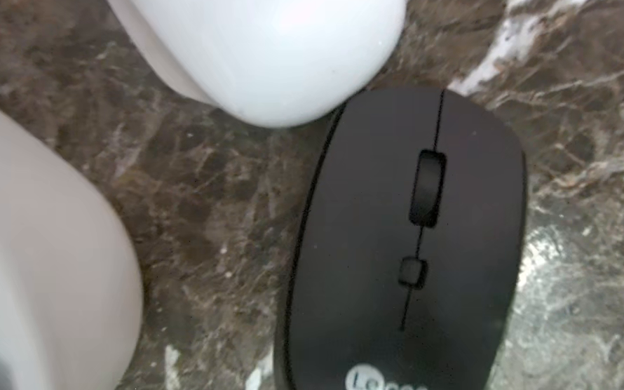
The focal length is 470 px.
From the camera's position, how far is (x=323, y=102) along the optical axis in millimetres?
102

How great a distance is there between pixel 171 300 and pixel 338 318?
0.187 ft

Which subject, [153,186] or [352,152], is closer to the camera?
[352,152]

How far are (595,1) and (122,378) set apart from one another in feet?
0.552

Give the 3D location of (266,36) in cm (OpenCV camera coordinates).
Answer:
(-0.9, -2.9, 9.7)

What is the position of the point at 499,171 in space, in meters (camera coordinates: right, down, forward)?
(0.046, -0.005, 0.111)

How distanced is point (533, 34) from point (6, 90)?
0.142 metres

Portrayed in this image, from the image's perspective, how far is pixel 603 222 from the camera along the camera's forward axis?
12.9 centimetres

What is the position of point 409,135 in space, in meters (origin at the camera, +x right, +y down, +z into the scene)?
(0.024, -0.013, 0.112)

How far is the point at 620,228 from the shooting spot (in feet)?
0.423

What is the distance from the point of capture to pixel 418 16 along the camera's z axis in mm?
124

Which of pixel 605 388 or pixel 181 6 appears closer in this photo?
pixel 181 6

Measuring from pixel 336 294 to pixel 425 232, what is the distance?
0.025 m

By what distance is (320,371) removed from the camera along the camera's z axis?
11.1cm

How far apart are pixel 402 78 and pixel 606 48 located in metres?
0.056

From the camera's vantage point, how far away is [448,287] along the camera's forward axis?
0.356 ft

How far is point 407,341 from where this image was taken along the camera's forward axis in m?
0.108

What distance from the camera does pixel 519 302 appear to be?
0.135 meters

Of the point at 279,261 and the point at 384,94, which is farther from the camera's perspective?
the point at 279,261

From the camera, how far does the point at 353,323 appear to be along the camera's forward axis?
0.359 feet

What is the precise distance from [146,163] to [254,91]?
51mm
